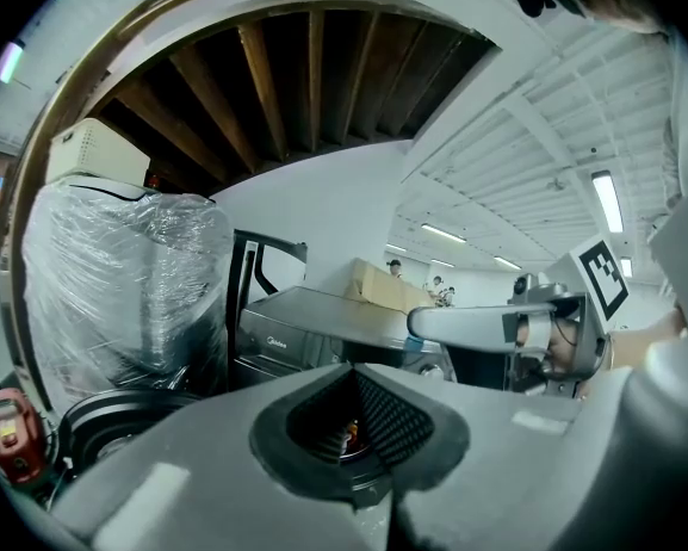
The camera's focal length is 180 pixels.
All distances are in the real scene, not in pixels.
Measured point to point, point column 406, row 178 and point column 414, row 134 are 0.68 metres apart.
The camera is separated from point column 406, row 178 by 2.13 metres.
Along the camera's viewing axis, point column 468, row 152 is 1.48 metres out.
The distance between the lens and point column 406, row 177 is 2.09 metres.
